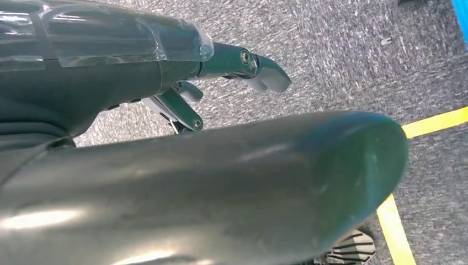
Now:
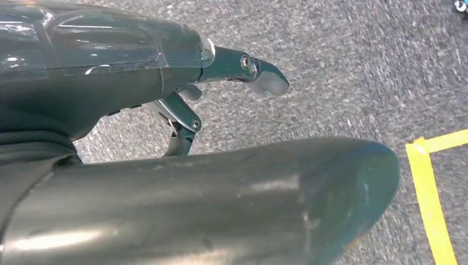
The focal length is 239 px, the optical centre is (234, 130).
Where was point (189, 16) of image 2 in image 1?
out of view
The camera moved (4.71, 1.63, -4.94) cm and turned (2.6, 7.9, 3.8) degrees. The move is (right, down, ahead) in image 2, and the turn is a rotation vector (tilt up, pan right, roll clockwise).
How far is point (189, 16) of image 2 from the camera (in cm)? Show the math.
In image 1: out of view, so can't triangulate
Depth ≈ 50.1 cm
